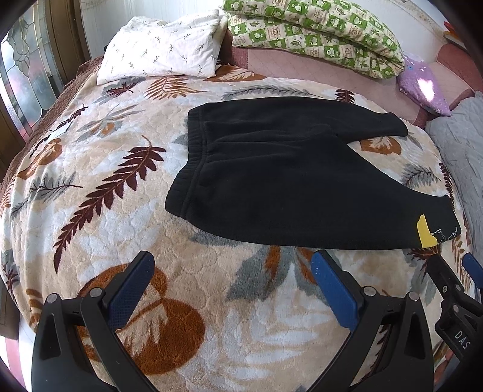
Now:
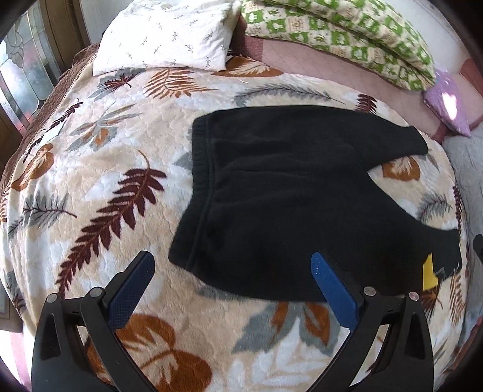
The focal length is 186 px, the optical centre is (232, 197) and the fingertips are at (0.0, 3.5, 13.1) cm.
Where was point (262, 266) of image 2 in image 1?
[251, 212]
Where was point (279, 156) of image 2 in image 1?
[262, 132]
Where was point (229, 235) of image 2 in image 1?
[219, 186]
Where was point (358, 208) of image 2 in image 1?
[339, 170]
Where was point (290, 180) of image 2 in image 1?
[272, 147]
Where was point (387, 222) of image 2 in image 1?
[370, 183]
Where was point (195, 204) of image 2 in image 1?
[190, 166]
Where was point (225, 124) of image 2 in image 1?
[216, 113]
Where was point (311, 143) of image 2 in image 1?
[290, 123]
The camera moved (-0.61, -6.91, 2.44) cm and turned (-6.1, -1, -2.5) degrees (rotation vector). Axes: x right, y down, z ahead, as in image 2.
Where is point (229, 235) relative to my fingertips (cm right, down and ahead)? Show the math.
Match in image 1: (219, 186)
Lens distortion: small
With the camera's turn undone = (219, 186) rotated by (6.1, 1, 2.5) degrees = (223, 165)
Shift in y = 165 − 235 = -70 px
Pixels from centre = 165 − 197 = -32 px
Depth = (focal length × move down − pixels from centre × move ahead) / shift = (186 × (-6.91) − (-32) × 2.44) / (-70) = (-1285.26 − (-78.08)) / (-70) = -1207.18 / (-70) = 17.2 cm
Right of the camera = (x − centre x) × depth / focal length = (229 − 232) × 17.2 / 186 = -0.3 cm
Down from the camera = (y − centre y) × depth / focal length = (235 − 197) × 17.2 / 186 = 3.5 cm
From the fingertips = (right, down, depth) − fingertips = (-0.3, 3.5, 17.2) − (0.0, 3.5, 13.1) = (-0.3, 0.0, 4.1) cm
Between the fingers? no
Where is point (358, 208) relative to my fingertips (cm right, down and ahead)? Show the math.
Match in image 1: (339, 170)
Lens distortion: too large to triangulate
Depth by eye ≈ 19.3 cm
Right of the camera ≈ 15.7 cm
Down from the camera ≈ 1.3 cm
From the fingertips = (right, down, depth) − fingertips = (15.7, 1.3, 19.3) − (0.0, 3.5, 13.1) = (15.7, -2.2, 6.2) cm
Between the fingers? no
